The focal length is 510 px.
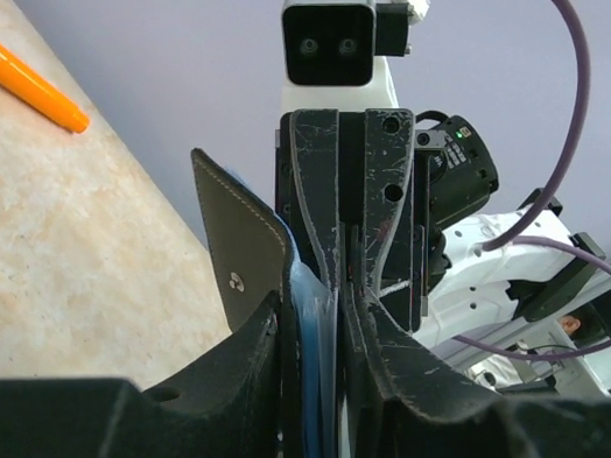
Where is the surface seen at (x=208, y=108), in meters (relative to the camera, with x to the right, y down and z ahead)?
(-0.150, -0.186, 0.785)

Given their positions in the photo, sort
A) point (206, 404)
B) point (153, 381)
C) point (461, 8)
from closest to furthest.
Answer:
point (206, 404) < point (153, 381) < point (461, 8)

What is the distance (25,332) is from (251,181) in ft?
1.519

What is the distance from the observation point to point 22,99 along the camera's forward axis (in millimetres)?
577

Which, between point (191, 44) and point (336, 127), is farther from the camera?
point (191, 44)

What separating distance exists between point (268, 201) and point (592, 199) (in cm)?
51.2

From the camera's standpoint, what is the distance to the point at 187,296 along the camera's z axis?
0.647 metres

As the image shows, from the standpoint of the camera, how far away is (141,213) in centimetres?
67.0

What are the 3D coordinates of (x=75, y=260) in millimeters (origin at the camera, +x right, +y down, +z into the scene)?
(-226, 31, 499)

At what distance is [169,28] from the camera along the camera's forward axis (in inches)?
29.82

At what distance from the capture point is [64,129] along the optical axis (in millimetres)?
621

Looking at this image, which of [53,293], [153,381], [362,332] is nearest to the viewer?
[362,332]

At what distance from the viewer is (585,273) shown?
468mm

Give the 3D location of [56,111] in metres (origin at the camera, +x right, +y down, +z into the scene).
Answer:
(-0.290, -0.138, 0.594)

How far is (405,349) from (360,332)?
0.046 feet

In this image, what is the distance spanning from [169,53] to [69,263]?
1.342 ft

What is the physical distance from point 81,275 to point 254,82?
41.0 centimetres

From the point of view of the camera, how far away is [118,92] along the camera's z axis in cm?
78.8

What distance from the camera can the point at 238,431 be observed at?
7.9 cm

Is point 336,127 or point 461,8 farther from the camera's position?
point 461,8

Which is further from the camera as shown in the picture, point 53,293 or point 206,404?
point 53,293

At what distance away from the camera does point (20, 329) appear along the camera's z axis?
394mm

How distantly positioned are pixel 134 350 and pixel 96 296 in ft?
0.212
